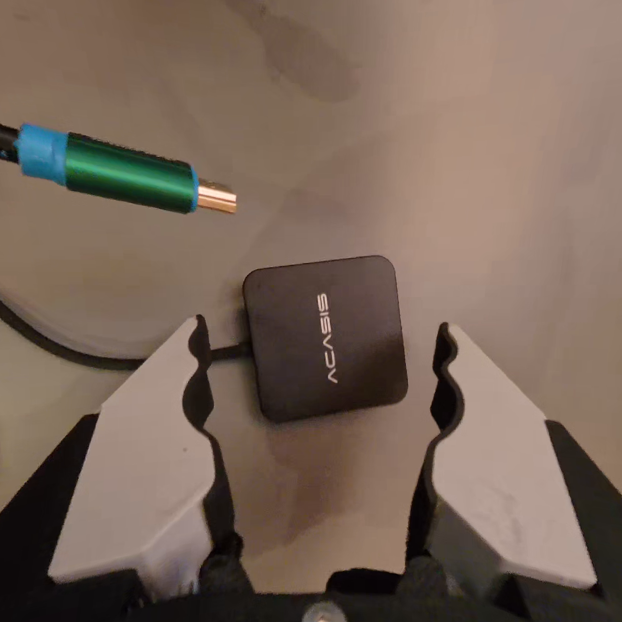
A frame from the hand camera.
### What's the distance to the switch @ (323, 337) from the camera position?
15.3 cm

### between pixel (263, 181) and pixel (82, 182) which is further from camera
pixel (263, 181)

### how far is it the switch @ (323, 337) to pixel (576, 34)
17.2 cm

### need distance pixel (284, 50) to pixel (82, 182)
12.2 cm

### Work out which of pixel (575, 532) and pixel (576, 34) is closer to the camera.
pixel (575, 532)

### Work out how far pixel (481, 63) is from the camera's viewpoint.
17.8 cm

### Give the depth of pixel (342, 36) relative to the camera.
17.4 cm

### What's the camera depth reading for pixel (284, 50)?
17.2 cm

